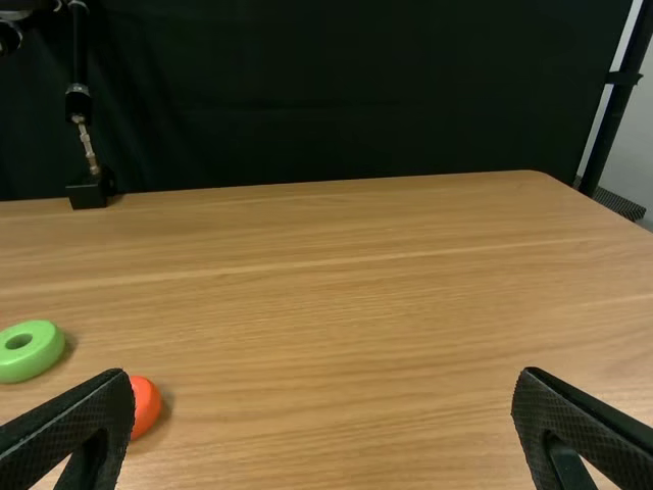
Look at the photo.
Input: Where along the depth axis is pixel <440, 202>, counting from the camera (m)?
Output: The depth is 0.551 m.
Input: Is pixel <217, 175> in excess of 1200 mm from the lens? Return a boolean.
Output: false
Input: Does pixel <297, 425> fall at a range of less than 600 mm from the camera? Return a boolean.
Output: true
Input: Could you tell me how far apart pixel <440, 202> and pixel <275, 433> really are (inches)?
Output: Close to 15.7 in.
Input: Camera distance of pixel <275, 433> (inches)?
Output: It's about 9.9 in away.
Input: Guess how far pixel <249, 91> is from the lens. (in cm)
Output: The depth is 64.6 cm.
